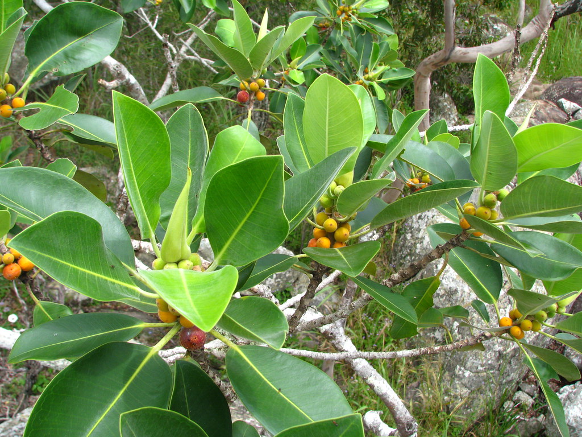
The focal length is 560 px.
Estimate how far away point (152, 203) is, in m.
0.488
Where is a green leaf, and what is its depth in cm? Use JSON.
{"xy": [142, 159], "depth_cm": 47.5}
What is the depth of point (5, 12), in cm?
71.0
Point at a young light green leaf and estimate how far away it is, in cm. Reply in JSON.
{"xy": [195, 292], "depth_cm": 36.2}
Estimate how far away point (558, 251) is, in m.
0.546
